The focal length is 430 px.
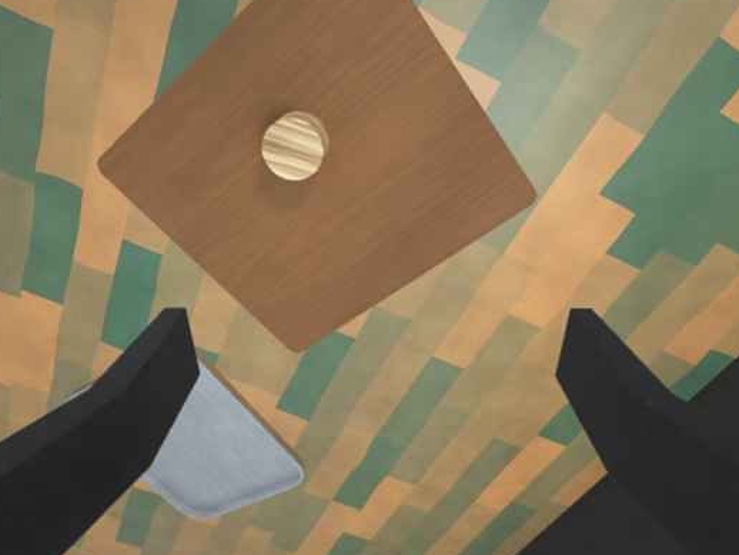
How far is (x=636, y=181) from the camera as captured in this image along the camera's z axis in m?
0.400

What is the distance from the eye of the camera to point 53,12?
34.6 centimetres

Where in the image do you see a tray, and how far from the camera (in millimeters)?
(218, 451), 601 millimeters

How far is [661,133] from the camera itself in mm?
378

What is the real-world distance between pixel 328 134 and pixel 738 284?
441 mm

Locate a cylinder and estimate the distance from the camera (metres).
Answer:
[296, 146], 0.353 metres

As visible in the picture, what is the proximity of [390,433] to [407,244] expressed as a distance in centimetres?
27.2

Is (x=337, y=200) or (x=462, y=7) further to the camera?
(x=337, y=200)

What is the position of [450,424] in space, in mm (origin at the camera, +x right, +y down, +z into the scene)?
(102, 186, 563)

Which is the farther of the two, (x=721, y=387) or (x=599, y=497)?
(x=599, y=497)

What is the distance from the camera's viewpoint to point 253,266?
1.496 feet

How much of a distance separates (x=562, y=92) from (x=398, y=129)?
142 mm

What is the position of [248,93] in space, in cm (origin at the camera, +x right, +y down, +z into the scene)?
(-10.5, -16.0, 37.0)

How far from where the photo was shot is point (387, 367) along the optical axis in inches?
20.50

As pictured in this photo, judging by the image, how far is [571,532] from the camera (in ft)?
2.022

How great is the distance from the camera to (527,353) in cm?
50.3

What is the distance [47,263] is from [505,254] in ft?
1.594

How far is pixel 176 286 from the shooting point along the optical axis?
0.475 metres
